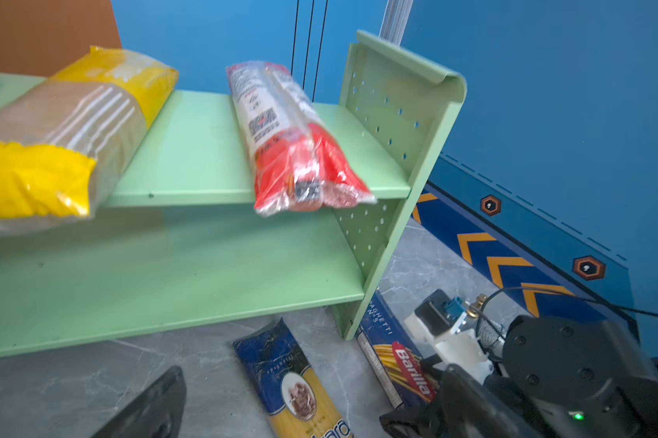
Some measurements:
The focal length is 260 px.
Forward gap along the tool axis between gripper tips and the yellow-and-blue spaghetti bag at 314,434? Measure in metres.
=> 0.11m
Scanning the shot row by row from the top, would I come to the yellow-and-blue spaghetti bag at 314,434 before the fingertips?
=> no
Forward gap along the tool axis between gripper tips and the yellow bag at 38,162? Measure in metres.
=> 0.06m
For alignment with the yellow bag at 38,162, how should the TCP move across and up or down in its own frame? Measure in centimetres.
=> left by 12cm and up by 6cm
